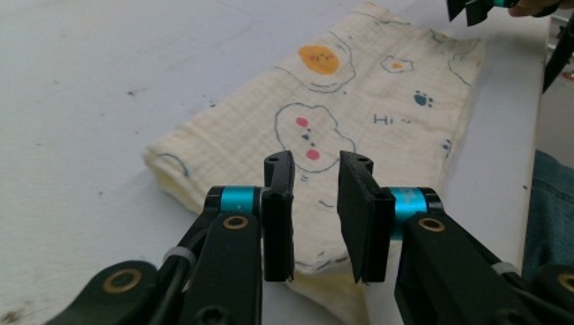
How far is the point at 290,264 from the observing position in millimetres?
79

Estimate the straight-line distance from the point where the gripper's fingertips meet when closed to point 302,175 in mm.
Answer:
65

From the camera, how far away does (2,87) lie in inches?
8.18

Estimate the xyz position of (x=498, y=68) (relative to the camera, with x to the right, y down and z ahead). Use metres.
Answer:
(0.210, -0.094, 0.290)

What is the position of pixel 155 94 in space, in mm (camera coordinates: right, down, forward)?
(-98, -51, 217)

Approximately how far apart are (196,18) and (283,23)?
9.1 centimetres

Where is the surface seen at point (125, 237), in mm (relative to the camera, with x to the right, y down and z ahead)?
(-79, 37, 143)

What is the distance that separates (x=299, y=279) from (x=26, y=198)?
0.148 metres

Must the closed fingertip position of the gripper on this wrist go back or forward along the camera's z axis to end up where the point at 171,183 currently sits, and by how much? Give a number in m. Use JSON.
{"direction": "forward", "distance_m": 0.045}

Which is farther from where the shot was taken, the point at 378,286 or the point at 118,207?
the point at 118,207

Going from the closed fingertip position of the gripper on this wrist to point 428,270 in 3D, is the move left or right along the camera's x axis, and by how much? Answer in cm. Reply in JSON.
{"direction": "right", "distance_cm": 1.7}

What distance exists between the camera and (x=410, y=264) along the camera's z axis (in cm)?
6.7

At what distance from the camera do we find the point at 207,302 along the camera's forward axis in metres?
0.046

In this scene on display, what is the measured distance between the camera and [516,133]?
224mm

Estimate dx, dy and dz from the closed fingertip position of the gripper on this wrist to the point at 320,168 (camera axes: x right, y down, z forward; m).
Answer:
(0.011, -0.004, 0.070)

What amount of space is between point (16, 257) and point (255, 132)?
0.441ft

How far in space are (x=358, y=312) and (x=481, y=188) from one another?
0.126 metres

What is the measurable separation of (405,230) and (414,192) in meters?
0.013

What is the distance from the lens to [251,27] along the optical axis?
0.987 feet

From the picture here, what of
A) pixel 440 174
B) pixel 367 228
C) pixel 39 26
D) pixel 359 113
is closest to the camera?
pixel 367 228

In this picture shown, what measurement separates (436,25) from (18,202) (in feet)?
1.358

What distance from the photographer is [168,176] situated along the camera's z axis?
15.7 cm

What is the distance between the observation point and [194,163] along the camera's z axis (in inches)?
6.43

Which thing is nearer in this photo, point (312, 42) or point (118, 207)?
point (118, 207)

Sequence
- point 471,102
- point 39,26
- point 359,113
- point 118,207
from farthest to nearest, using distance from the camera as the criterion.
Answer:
1. point 39,26
2. point 471,102
3. point 359,113
4. point 118,207

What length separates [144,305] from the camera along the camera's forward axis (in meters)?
0.047

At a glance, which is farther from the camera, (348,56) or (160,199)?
(348,56)
